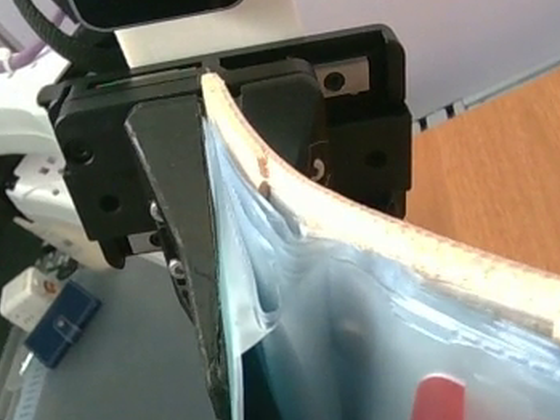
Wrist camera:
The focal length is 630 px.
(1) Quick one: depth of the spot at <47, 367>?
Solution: 0.766 meters
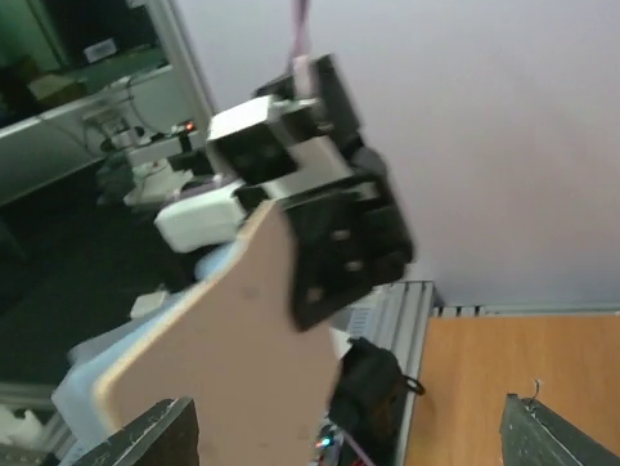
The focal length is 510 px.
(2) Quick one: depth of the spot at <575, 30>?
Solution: 0.581 meters
